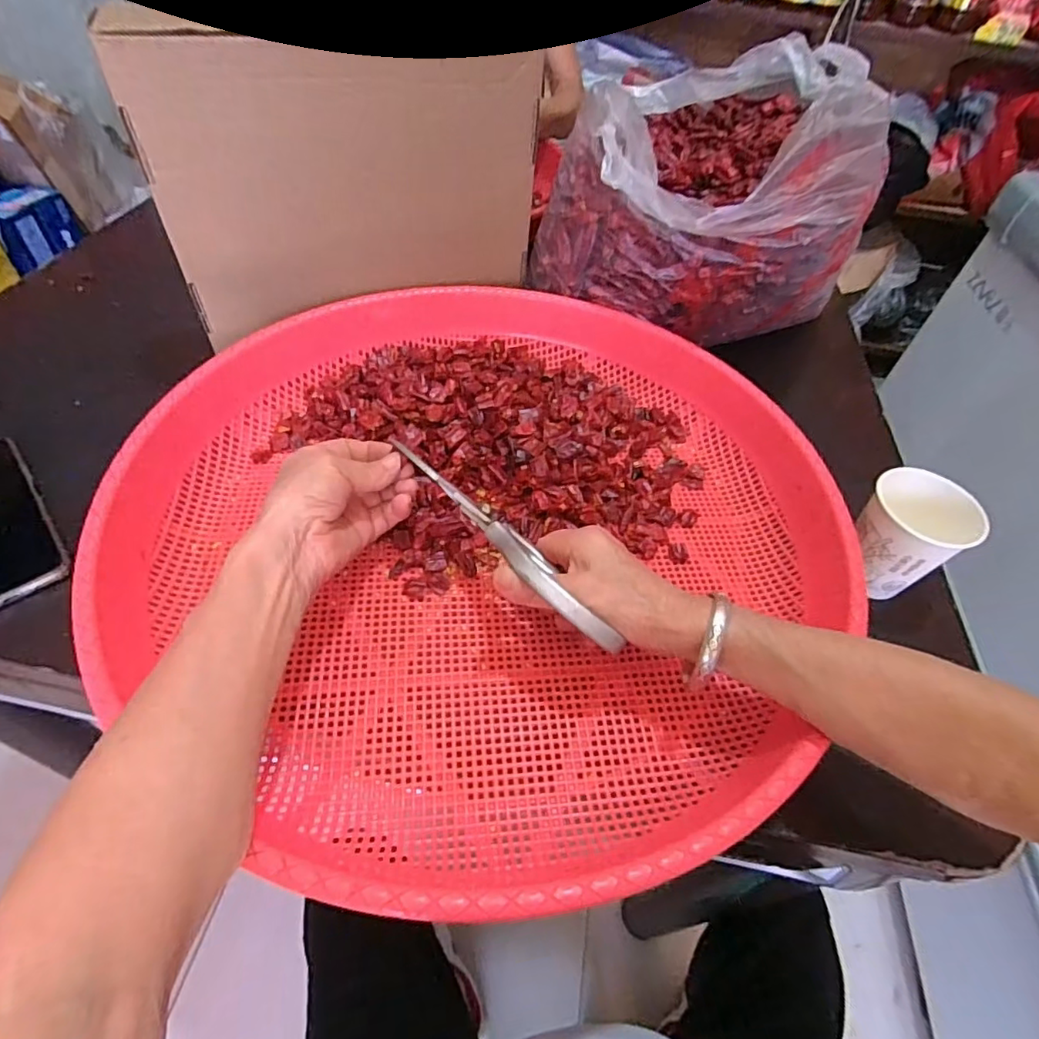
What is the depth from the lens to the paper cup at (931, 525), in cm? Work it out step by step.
Edges: (866, 590), (988, 517)
Physical span across the view ~ 10.9 cm
Span in pixels = sqrt((988 - 866)**2 + (590 - 517)**2) = 142 px
Focal length ~ 560 px
Distance from the camera = focal length * physical span / span in pixels = 560 * 10.9 / 142 = 43.0 cm
